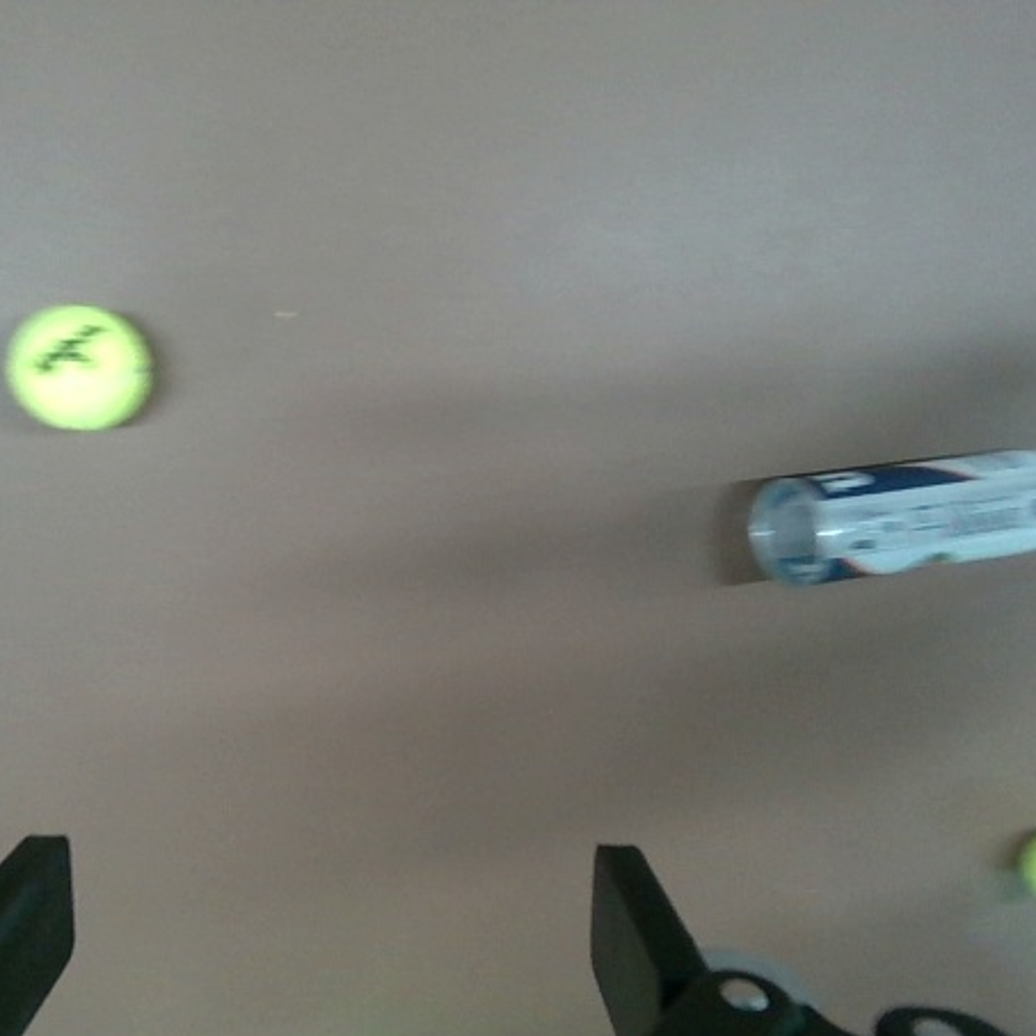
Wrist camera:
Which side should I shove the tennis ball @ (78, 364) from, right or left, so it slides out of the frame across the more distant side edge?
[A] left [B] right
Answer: [A] left
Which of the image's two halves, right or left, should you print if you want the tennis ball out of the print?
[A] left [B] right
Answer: [B] right
